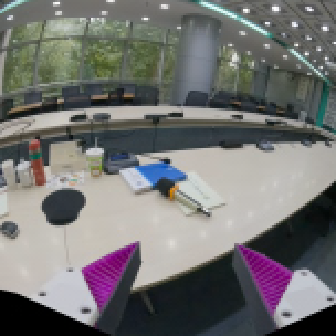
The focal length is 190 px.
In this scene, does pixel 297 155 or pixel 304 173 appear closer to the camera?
pixel 304 173

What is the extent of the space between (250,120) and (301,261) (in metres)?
2.389

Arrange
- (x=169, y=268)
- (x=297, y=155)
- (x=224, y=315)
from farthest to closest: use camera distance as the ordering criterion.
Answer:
1. (x=297, y=155)
2. (x=224, y=315)
3. (x=169, y=268)

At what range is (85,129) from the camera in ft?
6.343

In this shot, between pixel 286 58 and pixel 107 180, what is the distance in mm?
7860

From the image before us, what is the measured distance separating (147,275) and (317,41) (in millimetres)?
5913

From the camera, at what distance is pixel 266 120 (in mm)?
3153

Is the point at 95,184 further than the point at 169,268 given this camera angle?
Yes

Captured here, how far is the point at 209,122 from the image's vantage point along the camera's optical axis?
8.455ft

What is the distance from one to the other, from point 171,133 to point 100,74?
12.460 ft

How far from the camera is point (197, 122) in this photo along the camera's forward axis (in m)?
2.513

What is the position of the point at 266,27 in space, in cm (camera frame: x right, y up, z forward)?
(246.5, 379.9, 357.9)

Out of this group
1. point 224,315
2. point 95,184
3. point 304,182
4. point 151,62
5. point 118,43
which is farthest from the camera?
point 151,62

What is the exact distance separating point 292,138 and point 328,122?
3802 mm

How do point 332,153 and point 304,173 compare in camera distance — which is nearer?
point 304,173

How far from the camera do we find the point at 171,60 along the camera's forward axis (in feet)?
19.203

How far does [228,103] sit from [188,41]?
6.150ft

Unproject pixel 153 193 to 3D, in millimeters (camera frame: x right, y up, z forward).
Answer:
(-67, -114, 874)

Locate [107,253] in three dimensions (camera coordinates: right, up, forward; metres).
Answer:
(-0.196, -0.263, 0.545)

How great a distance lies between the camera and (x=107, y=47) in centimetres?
468.1

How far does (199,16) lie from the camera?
11.629 feet

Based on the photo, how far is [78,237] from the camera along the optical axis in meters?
0.582

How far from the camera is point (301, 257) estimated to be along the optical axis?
1.356 meters
